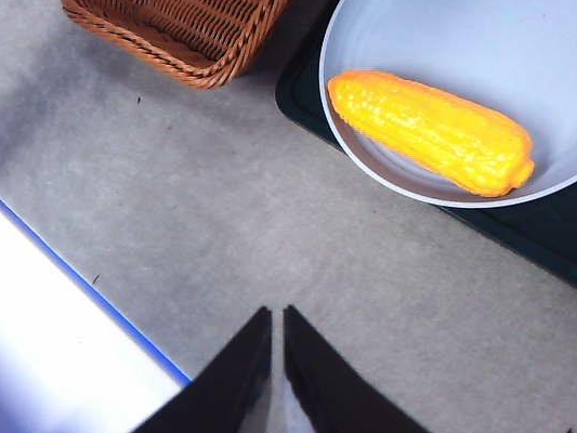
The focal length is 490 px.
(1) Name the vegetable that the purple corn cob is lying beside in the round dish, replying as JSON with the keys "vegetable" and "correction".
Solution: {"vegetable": null, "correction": "The corn cob is yellow-orange, not purple, and no other vegetable is visible in the dish."}
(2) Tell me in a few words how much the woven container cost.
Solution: Can't tell from the photo.
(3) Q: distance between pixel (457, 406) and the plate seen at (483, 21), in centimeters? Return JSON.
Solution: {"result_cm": 25}
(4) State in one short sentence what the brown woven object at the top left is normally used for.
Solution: It is normally used for holding or carrying things.
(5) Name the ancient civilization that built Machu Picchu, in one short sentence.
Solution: Machu Picchu was built by the Inca.
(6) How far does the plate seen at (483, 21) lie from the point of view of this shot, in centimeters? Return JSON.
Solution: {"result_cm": 33}
